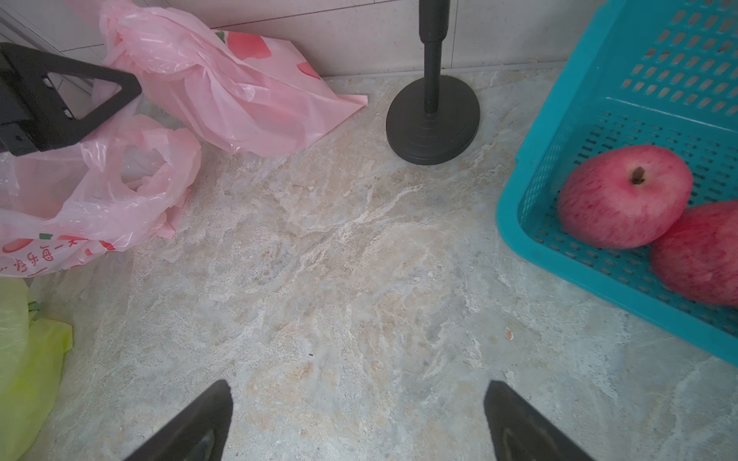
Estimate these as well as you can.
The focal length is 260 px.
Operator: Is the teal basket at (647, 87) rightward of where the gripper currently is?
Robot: Yes
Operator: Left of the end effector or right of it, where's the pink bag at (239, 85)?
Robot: left
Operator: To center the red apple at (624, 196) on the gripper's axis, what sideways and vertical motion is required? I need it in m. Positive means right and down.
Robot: 0.203, -0.027
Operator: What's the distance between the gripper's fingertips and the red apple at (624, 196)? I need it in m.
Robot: 0.244
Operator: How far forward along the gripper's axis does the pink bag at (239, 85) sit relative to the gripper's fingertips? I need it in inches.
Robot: 11.5
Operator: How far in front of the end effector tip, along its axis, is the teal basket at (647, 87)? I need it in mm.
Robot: 238
